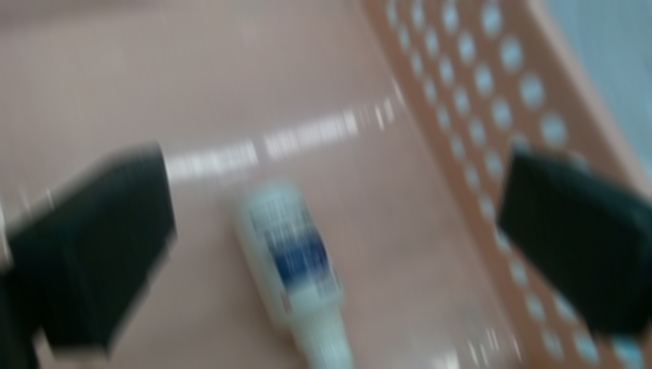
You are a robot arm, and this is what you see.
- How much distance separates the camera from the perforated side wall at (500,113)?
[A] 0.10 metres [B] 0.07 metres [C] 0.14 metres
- C
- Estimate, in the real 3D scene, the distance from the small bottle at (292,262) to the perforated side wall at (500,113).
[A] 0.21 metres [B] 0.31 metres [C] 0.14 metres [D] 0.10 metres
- D
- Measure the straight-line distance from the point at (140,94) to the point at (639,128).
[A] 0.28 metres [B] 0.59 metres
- A
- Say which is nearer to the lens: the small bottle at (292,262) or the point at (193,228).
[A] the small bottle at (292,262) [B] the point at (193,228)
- A
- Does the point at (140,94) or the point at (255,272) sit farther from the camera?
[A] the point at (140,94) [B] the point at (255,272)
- A
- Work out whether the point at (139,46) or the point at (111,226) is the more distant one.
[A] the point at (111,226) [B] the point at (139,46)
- B
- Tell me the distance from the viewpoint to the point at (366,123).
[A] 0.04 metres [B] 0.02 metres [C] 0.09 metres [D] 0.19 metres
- D
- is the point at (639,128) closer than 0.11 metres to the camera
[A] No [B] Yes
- A
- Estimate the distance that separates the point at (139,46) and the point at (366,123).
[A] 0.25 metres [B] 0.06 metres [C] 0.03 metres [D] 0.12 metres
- D
